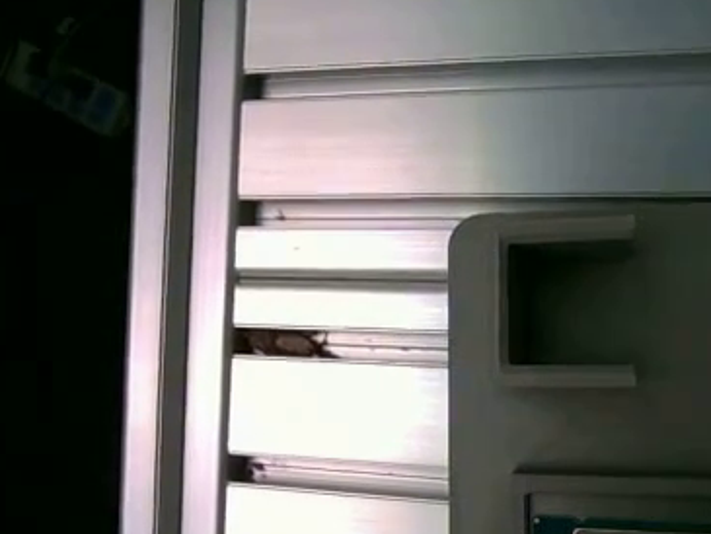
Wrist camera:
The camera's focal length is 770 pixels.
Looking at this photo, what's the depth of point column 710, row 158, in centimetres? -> 20.1
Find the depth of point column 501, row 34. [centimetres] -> 22.0
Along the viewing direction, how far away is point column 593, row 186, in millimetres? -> 208
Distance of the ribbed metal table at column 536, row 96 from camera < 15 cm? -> no
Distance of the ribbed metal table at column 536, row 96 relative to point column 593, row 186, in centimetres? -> 2.9
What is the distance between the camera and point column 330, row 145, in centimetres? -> 22.8
